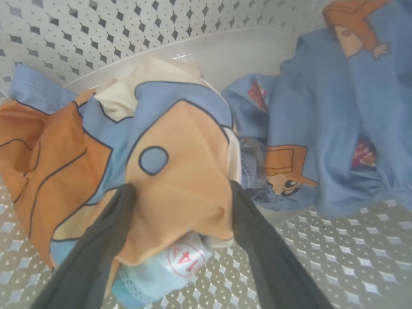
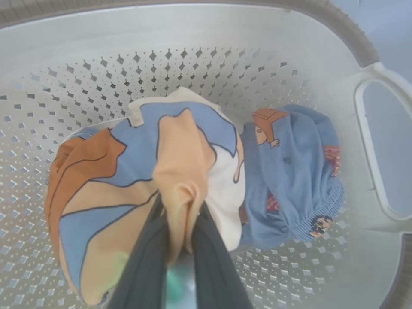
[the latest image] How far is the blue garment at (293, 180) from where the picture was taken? 154 mm, roughly.
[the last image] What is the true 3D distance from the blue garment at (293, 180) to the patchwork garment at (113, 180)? Estimated: 120 mm.
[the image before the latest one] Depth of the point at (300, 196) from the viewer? Looks like 150 mm.
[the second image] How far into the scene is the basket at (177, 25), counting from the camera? Approximately 147 mm.
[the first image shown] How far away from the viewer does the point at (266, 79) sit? About 143 mm from the camera.
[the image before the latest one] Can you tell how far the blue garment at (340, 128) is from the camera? The blue garment at (340, 128) sits about 107 mm away.
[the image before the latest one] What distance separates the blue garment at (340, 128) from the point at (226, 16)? Around 125 mm.
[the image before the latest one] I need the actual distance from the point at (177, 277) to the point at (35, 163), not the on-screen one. About 116 mm, straight-line.
